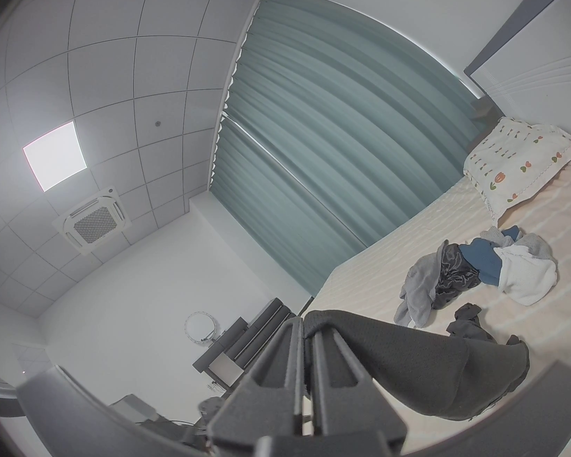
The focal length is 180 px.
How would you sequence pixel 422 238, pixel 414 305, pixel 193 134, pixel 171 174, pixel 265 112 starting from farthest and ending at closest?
pixel 171 174, pixel 193 134, pixel 265 112, pixel 422 238, pixel 414 305

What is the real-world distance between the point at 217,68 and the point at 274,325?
3.587 m

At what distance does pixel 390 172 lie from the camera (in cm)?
137.0

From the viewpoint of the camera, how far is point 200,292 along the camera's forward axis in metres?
2.819

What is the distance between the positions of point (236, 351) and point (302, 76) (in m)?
3.402

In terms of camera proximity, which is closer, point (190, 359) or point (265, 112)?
point (265, 112)

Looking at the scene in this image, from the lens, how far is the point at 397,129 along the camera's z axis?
3.815ft

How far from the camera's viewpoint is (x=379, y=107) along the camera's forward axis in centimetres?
115.7

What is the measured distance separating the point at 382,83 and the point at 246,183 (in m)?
2.147

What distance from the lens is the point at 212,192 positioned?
3.469 m

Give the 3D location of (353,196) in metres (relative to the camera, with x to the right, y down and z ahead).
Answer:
(0.683, -0.319, 1.722)

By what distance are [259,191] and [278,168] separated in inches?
21.32

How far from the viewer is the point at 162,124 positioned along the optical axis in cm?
170.5

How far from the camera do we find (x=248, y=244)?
3.224 metres

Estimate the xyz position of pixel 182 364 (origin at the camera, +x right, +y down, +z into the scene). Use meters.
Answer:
(-1.608, 2.063, 2.170)

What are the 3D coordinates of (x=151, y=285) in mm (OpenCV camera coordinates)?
(-2260, 949, 2576)

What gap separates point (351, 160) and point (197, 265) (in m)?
2.915

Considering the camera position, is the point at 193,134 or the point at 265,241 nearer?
the point at 193,134

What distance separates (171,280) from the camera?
9.015 feet

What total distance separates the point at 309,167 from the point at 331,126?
1.629ft

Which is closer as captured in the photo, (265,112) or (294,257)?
(265,112)

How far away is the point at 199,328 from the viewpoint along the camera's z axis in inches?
99.13

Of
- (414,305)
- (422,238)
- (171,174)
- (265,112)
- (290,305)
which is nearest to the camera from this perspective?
(414,305)
